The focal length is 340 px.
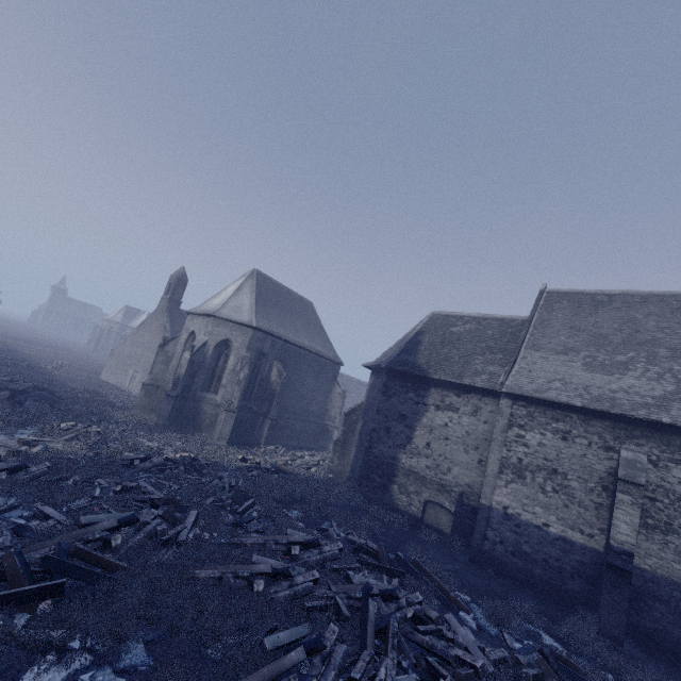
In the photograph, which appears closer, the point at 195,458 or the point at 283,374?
the point at 195,458

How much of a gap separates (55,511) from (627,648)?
16.4 m

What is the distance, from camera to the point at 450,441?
15.9 m

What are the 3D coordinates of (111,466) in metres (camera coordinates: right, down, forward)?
(-8.22, 4.52, 12.21)

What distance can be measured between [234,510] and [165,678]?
21.7 ft

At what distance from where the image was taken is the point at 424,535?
1473 cm

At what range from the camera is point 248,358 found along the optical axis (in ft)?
70.9

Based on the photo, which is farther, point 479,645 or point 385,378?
point 385,378

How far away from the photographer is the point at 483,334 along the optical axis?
18.5 m

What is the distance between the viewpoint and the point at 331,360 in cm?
2828

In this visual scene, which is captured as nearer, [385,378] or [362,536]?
[362,536]

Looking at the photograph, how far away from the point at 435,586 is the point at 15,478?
12.0m

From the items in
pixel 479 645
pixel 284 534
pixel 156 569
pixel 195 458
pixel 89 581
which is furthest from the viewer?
pixel 195 458

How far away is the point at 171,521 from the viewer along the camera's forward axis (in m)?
8.96

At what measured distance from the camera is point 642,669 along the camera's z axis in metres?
8.57

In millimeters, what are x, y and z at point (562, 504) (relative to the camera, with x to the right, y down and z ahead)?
(8053, 5967, 12359)

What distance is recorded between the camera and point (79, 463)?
440 inches

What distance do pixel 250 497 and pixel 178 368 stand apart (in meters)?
10.6

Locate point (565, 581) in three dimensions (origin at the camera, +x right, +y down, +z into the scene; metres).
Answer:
(7.74, 8.28, 11.70)

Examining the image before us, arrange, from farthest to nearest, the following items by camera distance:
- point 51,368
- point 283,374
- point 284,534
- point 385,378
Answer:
point 51,368 > point 283,374 > point 385,378 > point 284,534

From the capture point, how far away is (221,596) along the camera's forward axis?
22.3 ft

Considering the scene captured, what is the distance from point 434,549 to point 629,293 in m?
14.7

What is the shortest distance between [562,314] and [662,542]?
31.7ft
